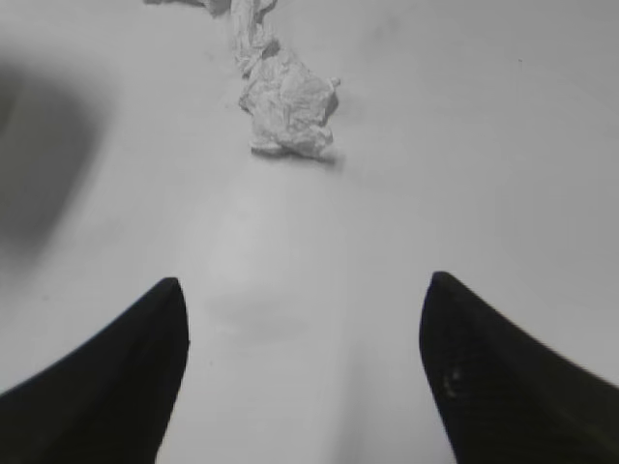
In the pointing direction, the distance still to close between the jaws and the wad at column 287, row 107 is 0.23 meters.
